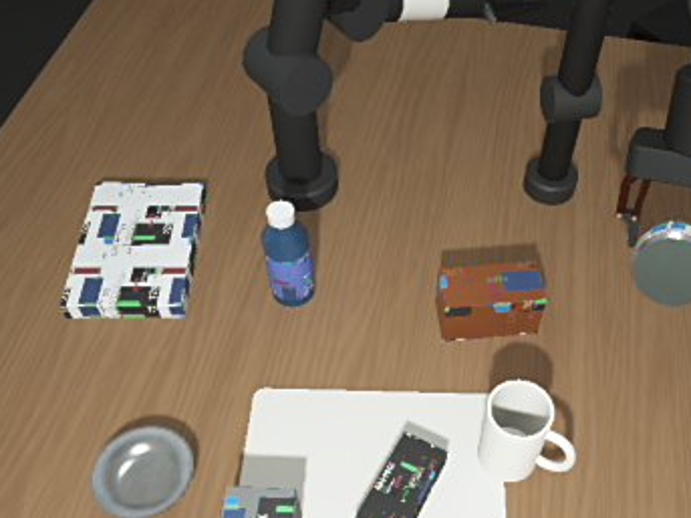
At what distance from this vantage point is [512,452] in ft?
2.43

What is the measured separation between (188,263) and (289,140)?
7.96 inches

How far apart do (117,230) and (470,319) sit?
0.47m

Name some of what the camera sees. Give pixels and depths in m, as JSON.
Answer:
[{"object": "box", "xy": [135, 252], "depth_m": 1.001}, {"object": "mug", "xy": [520, 420], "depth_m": 0.813}, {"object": "can", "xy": [675, 265], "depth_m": 0.709}]

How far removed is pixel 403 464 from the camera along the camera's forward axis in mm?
785

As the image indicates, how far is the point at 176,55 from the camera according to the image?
1302 millimetres

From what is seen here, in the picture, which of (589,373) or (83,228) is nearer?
(589,373)

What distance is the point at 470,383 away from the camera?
2.892 ft

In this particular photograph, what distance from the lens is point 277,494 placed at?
730 mm

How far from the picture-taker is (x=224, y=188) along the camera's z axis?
1105 millimetres

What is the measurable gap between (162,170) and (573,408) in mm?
667

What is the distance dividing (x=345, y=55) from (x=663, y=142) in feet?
2.37

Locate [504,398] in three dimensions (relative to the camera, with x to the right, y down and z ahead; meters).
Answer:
(0.169, 0.148, 0.779)

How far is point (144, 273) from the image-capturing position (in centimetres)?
97.9

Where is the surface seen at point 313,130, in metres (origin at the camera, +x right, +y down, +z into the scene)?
(-0.039, -0.165, 0.998)

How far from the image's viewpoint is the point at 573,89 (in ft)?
3.02
